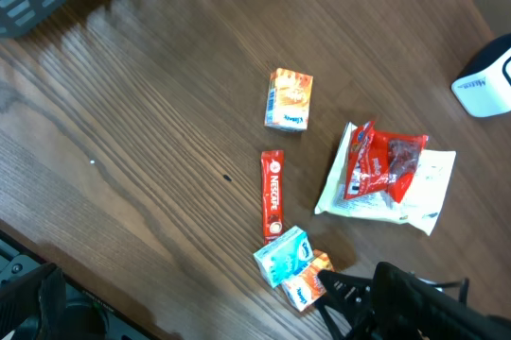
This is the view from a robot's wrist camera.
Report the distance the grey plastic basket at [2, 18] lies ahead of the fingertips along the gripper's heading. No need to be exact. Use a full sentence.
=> The along-axis distance from the fingertips to the grey plastic basket at [2, 18] works out to 23 cm.
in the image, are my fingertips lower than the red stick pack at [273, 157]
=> Yes.
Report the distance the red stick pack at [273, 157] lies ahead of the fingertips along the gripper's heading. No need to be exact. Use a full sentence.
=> The along-axis distance from the fingertips to the red stick pack at [273, 157] works out to 31 cm.
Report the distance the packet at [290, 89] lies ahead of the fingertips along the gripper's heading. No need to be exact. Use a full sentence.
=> The along-axis distance from the fingertips to the packet at [290, 89] works out to 33 cm.
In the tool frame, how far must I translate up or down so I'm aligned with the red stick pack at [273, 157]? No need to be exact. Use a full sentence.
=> For the arm to point straight at the red stick pack at [273, 157], its up/down shift in the gripper's own frame is 9 cm down.
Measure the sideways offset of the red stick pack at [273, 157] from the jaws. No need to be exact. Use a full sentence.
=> I need to move sideways to line up with the red stick pack at [273, 157], and the move is 7 cm right.
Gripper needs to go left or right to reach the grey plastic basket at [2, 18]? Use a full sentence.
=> Relative to the end effector, the grey plastic basket at [2, 18] falls on the left.
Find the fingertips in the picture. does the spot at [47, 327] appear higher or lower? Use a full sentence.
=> The spot at [47, 327] is lower in the picture.
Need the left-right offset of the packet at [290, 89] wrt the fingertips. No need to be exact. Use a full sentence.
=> The arm's lateral step to align the jaws with the packet at [290, 89] is 9 cm right.
